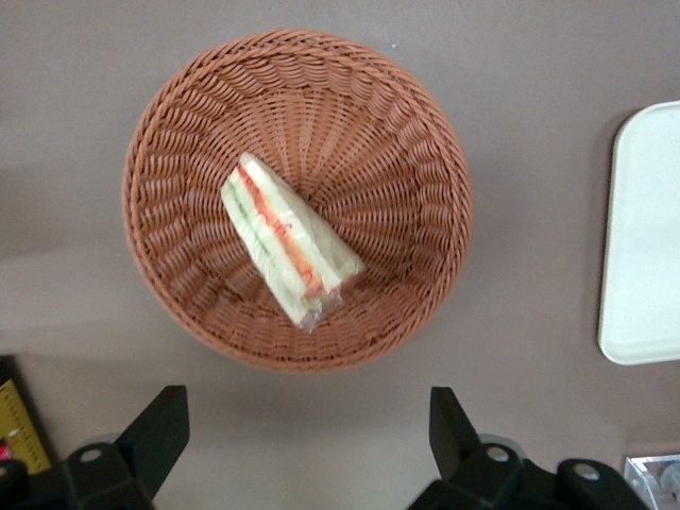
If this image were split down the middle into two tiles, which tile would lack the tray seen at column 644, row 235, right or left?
left

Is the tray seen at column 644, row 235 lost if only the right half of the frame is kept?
no

